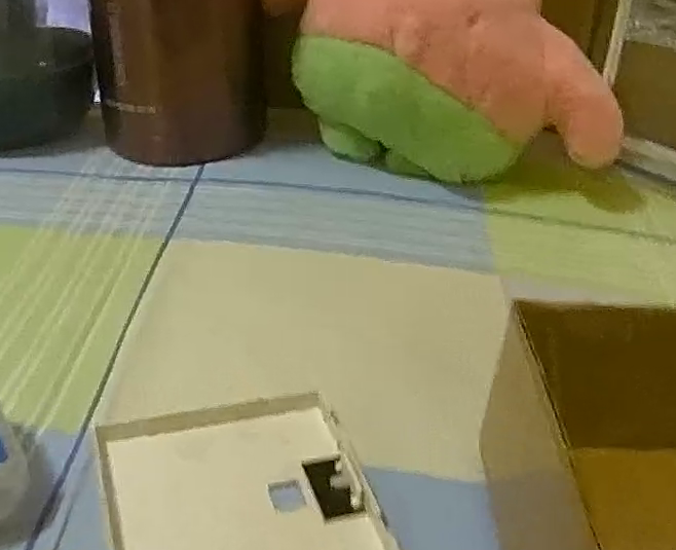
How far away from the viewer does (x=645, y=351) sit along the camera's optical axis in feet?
0.833

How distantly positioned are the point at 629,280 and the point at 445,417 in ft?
0.541

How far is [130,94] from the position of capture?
1.492 ft

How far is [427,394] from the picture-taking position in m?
0.302

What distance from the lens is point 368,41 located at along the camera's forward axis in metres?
0.421

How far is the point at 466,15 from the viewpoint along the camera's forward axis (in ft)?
1.325

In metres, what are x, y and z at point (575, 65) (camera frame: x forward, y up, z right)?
(0.424, 0.124, 0.142)

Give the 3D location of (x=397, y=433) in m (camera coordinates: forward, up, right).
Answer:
(0.281, -0.058, 0.023)

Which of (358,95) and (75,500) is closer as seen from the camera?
(75,500)

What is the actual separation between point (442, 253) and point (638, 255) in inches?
4.74

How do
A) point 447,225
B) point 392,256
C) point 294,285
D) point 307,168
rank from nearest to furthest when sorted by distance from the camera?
point 294,285, point 392,256, point 447,225, point 307,168

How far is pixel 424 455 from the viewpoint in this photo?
0.272 m

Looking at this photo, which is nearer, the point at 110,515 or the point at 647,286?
the point at 110,515

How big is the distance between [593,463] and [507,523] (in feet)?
0.190

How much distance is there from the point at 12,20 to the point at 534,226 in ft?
1.155

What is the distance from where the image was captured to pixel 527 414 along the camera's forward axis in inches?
8.56

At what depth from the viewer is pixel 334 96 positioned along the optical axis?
451 mm

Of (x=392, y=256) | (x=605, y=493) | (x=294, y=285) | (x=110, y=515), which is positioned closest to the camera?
(x=110, y=515)

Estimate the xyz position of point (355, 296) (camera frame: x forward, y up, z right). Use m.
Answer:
(0.357, -0.010, 0.008)

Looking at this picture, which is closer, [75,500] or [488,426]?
[75,500]

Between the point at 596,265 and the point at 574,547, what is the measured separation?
0.256m

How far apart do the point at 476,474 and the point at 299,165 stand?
260 millimetres

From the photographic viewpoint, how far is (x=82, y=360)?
30.5 centimetres
